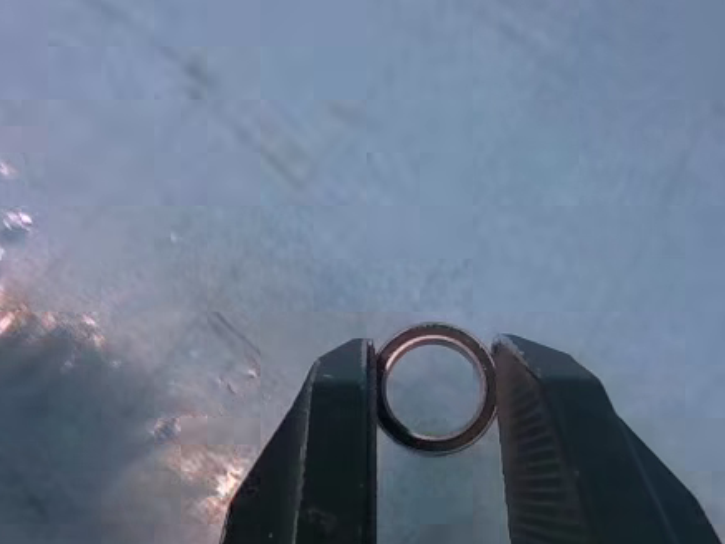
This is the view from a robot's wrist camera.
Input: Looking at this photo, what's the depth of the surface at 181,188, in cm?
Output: 15.7 centimeters
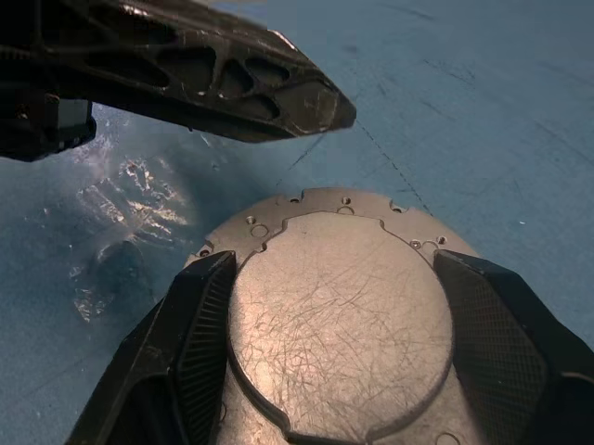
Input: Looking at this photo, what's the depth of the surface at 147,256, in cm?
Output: 14.5 centimeters
